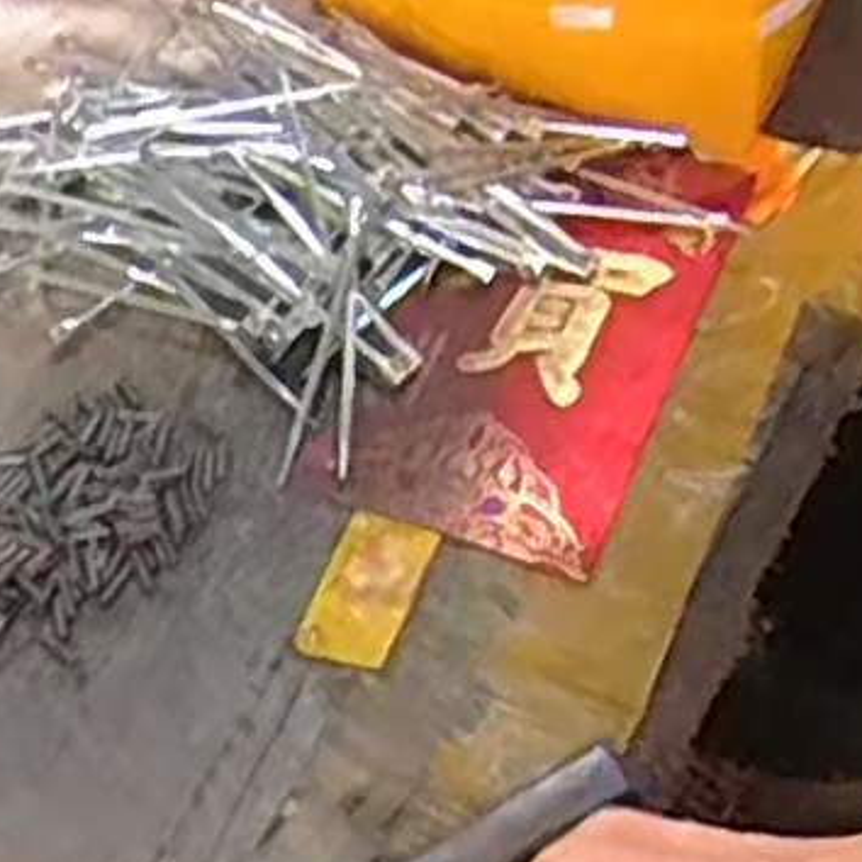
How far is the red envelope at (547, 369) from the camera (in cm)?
48.5
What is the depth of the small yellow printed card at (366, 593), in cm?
42.9
